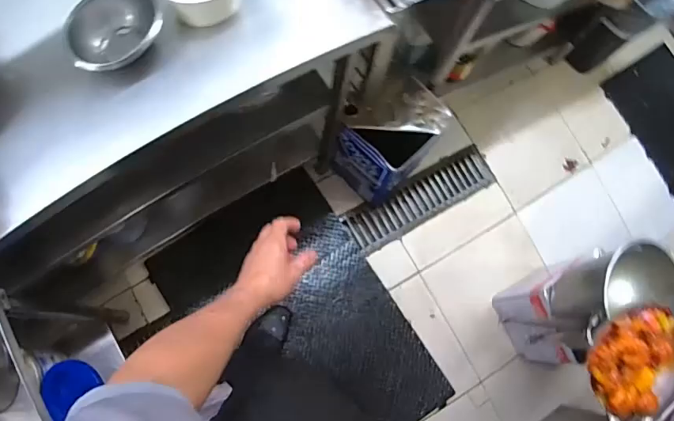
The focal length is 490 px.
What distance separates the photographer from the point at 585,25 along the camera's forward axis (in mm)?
1495

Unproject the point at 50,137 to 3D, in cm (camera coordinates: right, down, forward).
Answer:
(-44.1, -12.3, 65.9)

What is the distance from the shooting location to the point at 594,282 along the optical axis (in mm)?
1126

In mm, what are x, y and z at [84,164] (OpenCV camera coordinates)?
(-376, -75, 657)

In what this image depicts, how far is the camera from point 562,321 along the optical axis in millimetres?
1094

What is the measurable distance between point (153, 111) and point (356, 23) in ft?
1.101

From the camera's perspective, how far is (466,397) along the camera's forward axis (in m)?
1.424

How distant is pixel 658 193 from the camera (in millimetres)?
1680

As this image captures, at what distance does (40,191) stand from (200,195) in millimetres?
639

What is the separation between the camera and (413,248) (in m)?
1.535

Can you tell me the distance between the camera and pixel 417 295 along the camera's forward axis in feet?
4.962

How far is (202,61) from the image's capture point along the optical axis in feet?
2.387

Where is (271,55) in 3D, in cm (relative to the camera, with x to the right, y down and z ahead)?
(-9.8, -23.6, 71.1)

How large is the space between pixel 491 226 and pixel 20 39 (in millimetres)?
1447

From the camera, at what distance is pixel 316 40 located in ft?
2.353
